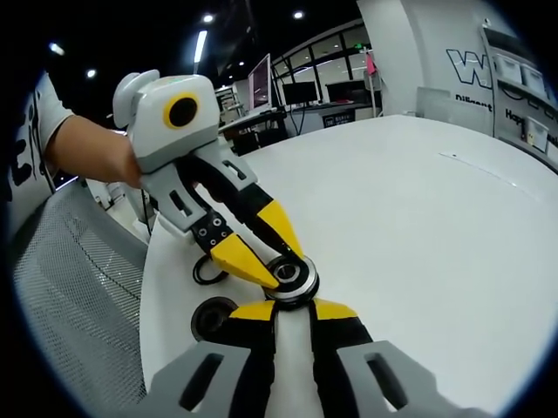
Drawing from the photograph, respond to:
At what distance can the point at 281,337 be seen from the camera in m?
0.10

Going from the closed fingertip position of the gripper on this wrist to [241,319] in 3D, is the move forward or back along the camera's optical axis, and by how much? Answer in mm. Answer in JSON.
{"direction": "back", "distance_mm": 44}

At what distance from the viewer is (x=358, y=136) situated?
471mm

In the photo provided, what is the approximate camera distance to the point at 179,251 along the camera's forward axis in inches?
8.17

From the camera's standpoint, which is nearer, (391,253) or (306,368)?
(306,368)

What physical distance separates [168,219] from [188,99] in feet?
0.25

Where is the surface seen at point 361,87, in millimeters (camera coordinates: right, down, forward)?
(1217, -2070, 2328)

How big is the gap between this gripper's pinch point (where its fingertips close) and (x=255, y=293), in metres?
0.03

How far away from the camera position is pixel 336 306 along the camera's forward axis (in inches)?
3.60

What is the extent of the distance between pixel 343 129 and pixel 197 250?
1.960ft

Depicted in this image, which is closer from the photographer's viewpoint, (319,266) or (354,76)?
(319,266)

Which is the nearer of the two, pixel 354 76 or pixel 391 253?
pixel 391 253

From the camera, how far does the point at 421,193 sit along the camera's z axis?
0.19 m

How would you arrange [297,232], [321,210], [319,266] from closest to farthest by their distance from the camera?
[319,266], [297,232], [321,210]

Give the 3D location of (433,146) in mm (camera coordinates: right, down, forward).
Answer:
(357, -163, 322)

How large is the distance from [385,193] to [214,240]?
0.20m

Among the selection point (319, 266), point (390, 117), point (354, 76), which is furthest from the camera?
point (354, 76)

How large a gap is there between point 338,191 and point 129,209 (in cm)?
94.6

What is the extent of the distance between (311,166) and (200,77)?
273mm

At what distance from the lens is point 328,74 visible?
123.95 inches

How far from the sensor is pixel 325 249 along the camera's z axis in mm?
160

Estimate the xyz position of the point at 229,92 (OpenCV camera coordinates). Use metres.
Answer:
(-1.653, -3.487, 4.305)

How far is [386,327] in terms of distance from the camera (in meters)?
0.09

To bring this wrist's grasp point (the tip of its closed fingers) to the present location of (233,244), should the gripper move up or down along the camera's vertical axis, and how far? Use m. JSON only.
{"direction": "up", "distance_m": 0.042}

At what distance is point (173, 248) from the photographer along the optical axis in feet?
0.71

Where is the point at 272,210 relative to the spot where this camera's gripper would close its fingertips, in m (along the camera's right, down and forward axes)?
(-0.015, -0.064, 0.008)

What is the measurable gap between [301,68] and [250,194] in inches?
197.72
